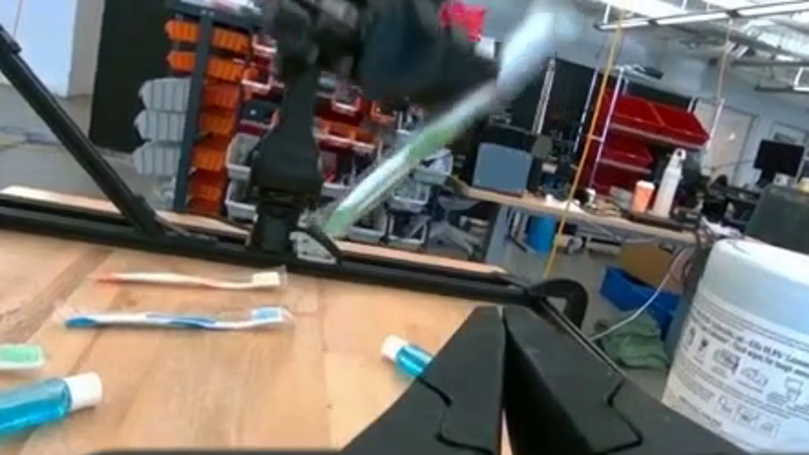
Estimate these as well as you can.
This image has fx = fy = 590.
### If I exchange the positions of the white cap near (83,382) and the white cylinder near (797,326), which way does the white cap near (83,382) travel in this photo, left or right?
A: right B: left
A: right

### Do you agree or disagree: the gripper isn't to the left of the white cylinder near (797,326) in the wrist camera image.
A: agree B: disagree
B: disagree

### Seen from the camera, would moving leftward make the gripper's sideways miss of the white cap near (83,382) worse?
A: no B: yes
A: no

